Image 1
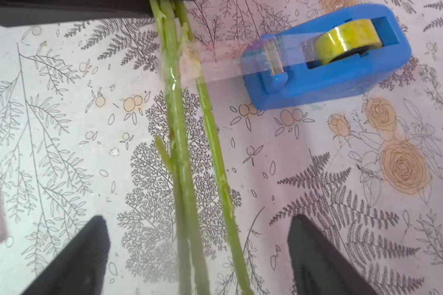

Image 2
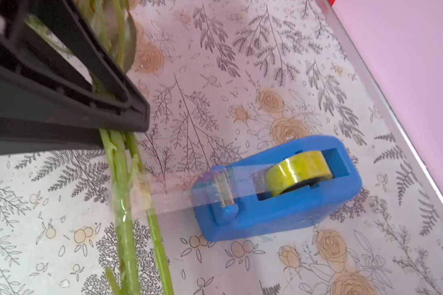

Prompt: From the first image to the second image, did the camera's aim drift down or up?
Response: Up

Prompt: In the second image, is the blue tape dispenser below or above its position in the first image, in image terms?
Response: Below

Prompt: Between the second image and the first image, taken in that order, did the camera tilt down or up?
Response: Down

